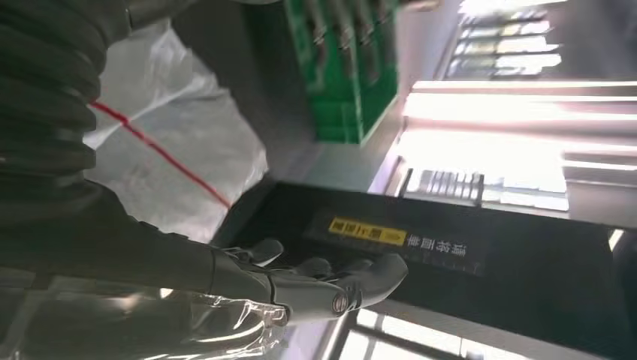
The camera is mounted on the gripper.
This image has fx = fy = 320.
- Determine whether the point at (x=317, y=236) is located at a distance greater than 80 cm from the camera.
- no
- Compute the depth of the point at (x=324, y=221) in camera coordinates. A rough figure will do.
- approx. 42 cm
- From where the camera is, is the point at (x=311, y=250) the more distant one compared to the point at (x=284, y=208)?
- no
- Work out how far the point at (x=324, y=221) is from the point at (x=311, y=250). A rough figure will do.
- approx. 5 cm
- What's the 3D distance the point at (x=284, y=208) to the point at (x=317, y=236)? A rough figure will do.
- approx. 7 cm
